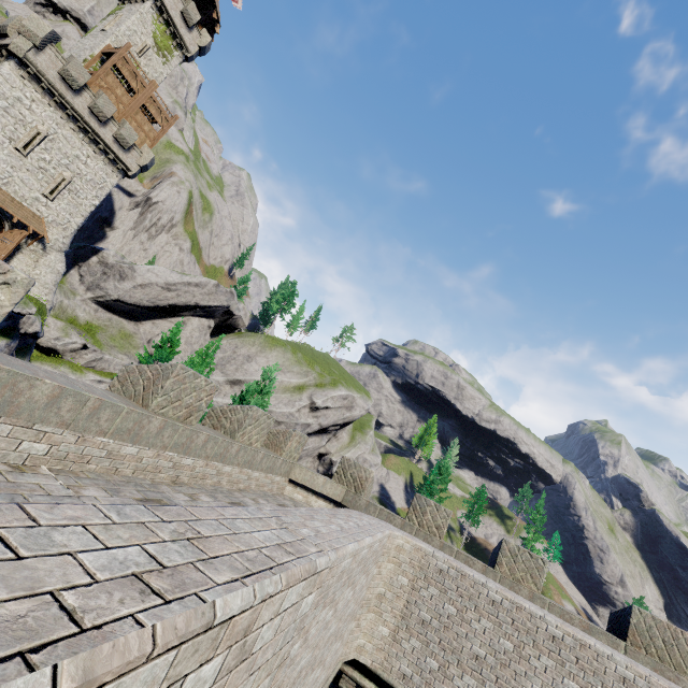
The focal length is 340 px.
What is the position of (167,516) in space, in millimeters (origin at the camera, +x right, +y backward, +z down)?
(-1154, -2244, 1126)

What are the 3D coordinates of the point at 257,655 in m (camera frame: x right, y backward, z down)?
(-0.57, -2.25, 2.04)

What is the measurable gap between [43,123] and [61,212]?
6.58 meters

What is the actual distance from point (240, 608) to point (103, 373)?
41274mm

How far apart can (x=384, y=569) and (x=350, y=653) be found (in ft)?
5.37

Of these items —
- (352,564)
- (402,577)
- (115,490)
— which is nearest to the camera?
(352,564)

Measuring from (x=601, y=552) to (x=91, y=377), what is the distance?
314ft

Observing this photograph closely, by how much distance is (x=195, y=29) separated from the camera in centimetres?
3675

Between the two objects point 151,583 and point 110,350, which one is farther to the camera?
point 110,350

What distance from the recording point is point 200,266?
66.0 m

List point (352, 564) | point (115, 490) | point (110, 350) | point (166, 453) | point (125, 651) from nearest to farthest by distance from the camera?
point (125, 651)
point (352, 564)
point (115, 490)
point (166, 453)
point (110, 350)

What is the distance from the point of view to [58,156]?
2823 centimetres

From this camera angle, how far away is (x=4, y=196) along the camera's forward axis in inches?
1026

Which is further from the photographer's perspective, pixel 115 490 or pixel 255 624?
pixel 115 490

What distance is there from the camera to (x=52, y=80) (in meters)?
26.1

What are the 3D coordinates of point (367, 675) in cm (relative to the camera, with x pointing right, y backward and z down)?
(48, -720, 694)

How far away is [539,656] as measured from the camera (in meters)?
6.62

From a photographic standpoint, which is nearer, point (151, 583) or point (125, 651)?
point (125, 651)

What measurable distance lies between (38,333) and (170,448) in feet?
89.9

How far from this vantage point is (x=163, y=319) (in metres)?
43.3

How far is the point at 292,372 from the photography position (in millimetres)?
48969

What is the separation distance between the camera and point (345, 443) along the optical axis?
5928 centimetres

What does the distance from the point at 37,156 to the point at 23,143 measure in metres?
1.11
